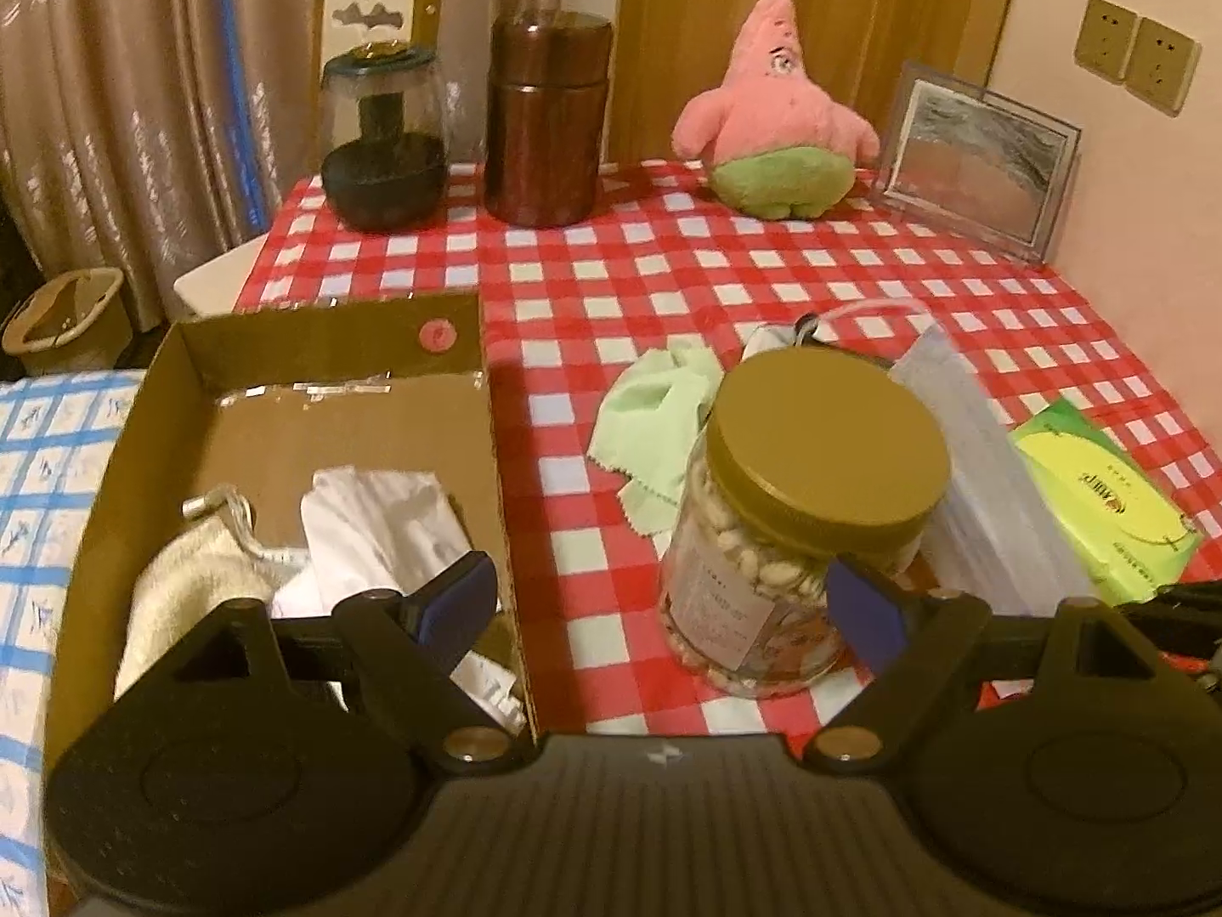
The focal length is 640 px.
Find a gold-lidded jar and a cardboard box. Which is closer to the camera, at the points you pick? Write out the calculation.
Gold-lidded jar: pixel (818, 458), depth ≈ 21.7 cm
Cardboard box: pixel (191, 435), depth ≈ 32.9 cm
Depths: 21.7 < 32.9
Closer to the camera: gold-lidded jar
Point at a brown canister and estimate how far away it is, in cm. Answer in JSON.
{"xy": [550, 59], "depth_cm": 47.9}
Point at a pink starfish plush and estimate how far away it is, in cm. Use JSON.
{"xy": [781, 151], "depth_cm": 57.2}
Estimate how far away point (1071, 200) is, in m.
0.62
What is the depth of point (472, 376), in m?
0.41
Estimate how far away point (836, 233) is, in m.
0.63
